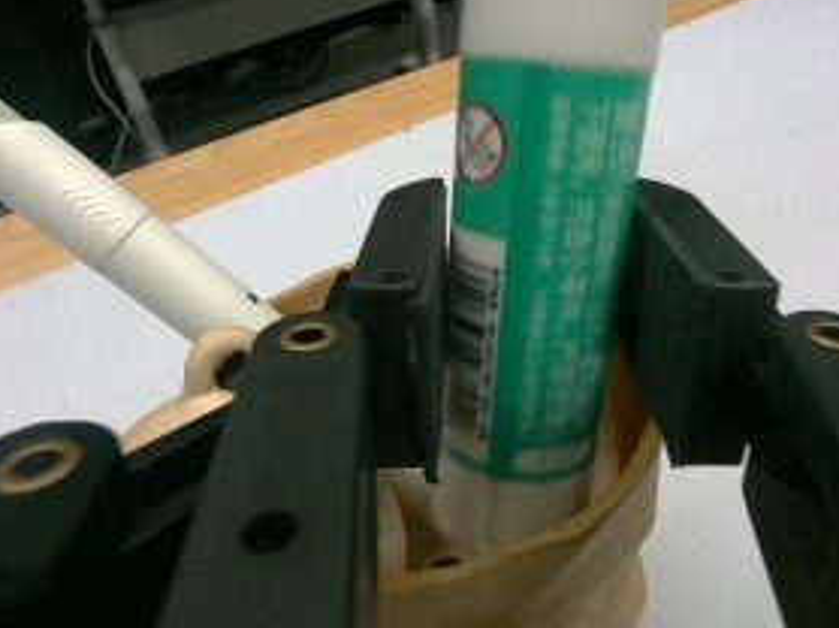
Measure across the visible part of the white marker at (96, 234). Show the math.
Actual span ≈ 1.2 cm
Endpoints: (80, 257), (128, 192)
Span in the image = √((128 − 80)² + (257 − 192)²) = 81 px
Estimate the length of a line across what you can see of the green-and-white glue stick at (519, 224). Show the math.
Actual span ≈ 2.1 cm
Endpoints: (455, 221), (626, 230)
Span in the image = √((626 − 455)² + (230 − 221)²) = 171 px
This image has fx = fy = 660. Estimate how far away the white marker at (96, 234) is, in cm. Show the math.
Depth = focal length × actual span ÷ span in the image = 660 × 1.2 ÷ 81 = 9.8 cm
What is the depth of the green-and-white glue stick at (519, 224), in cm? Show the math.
Depth = focal length × actual span ÷ span in the image = 660 × 2.1 ÷ 171 = 8.1 cm
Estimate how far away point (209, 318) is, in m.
0.093
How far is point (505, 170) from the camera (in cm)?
7.6
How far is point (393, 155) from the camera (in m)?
0.307
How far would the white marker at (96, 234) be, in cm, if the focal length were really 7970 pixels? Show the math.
Depth = focal length × actual span ÷ span in the image = 7970 × 1.2 ÷ 81 = 118.1 cm
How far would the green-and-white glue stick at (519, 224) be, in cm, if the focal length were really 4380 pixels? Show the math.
Depth = focal length × actual span ÷ span in the image = 4380 × 2.1 ÷ 171 = 53.8 cm
